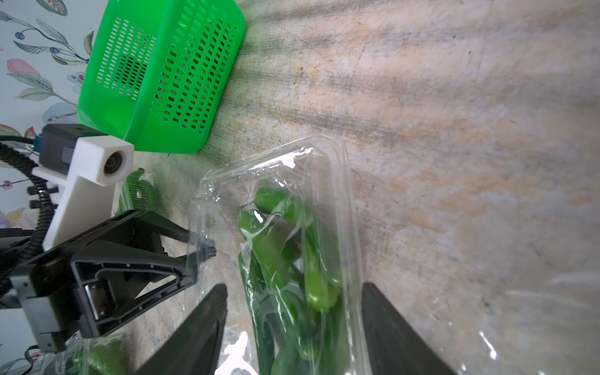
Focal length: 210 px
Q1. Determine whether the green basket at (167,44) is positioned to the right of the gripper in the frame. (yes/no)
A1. no

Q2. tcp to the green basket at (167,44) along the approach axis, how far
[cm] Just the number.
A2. 17.6

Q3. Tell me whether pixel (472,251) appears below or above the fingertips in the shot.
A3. above

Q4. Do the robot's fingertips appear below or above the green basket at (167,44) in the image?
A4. below

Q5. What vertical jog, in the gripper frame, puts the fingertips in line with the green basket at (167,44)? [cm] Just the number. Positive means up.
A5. 10.6

